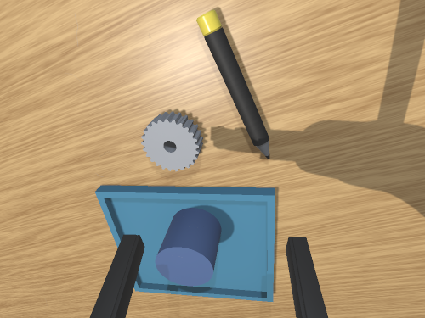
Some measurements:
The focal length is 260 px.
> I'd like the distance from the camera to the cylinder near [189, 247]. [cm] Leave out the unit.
20.9
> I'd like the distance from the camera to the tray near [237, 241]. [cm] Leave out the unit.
26.1
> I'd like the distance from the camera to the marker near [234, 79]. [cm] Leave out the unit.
17.0
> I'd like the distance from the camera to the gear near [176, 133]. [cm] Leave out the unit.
19.6
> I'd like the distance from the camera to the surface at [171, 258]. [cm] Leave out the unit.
21.8
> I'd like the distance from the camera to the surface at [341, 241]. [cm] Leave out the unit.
24.3
